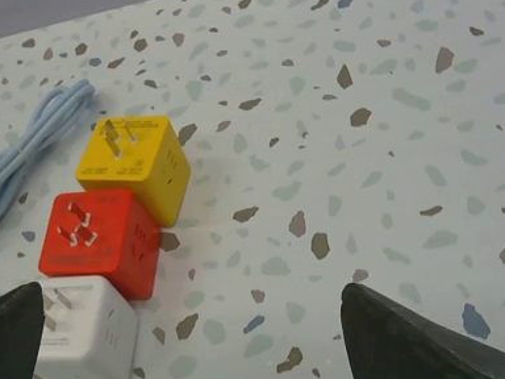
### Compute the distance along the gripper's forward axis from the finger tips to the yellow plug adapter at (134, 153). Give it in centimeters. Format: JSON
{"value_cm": 19.2}

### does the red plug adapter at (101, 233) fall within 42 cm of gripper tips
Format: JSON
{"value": true}

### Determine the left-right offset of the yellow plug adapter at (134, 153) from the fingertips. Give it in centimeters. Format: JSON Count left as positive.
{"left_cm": 4.1}

